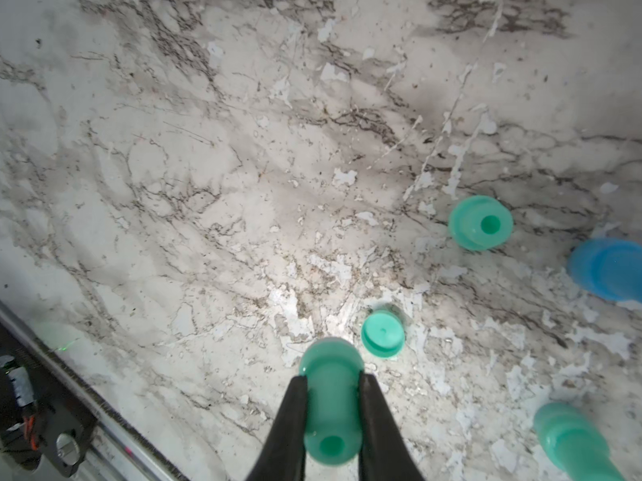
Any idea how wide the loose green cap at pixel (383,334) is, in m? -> 0.026
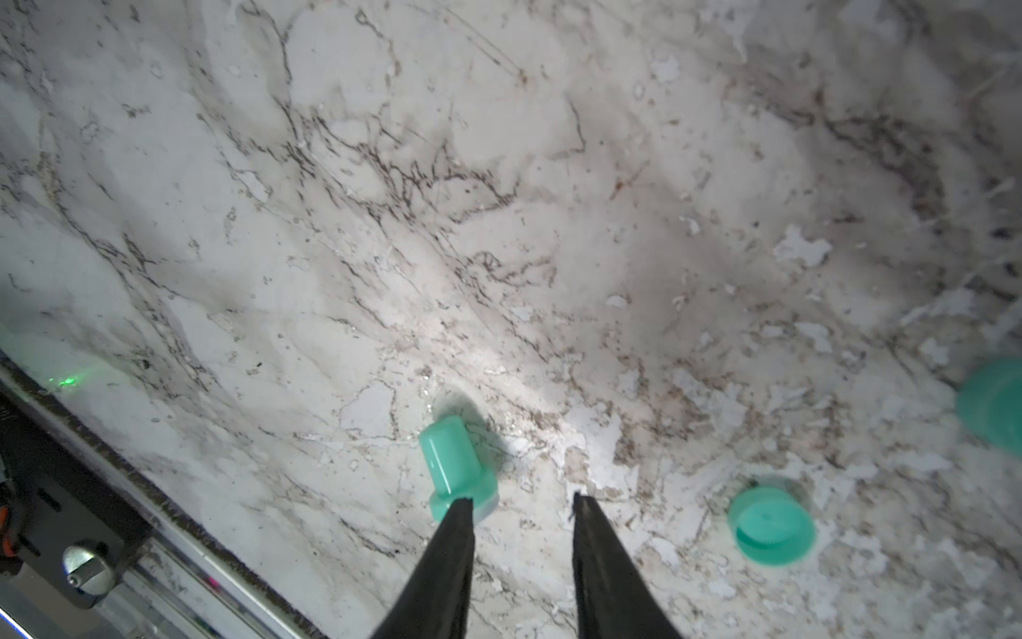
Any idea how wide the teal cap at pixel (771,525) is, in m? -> 0.026
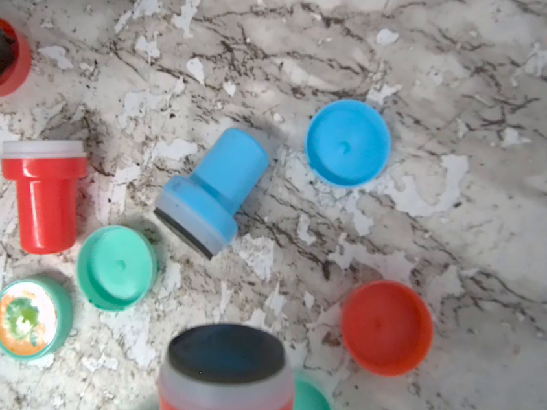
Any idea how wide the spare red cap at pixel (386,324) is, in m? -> 0.028
